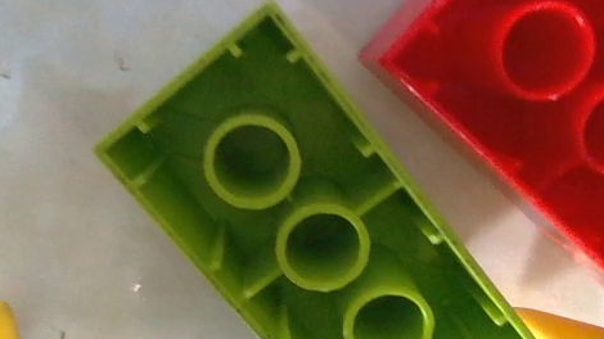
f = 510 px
Should I advise someone starting from the unsorted lime brick at column 314, row 245 to search to the left in the image for the red brick at column 546, row 77? No.
Reading the objects left to right like words in a sentence, does the unsorted lime brick at column 314, row 245 come before or after the red brick at column 546, row 77? Before.
In a y-up frame laid over the photo, is the y component of the offset vector from the red brick at column 546, row 77 toward the unsorted lime brick at column 314, row 245 negative or positive? Negative.
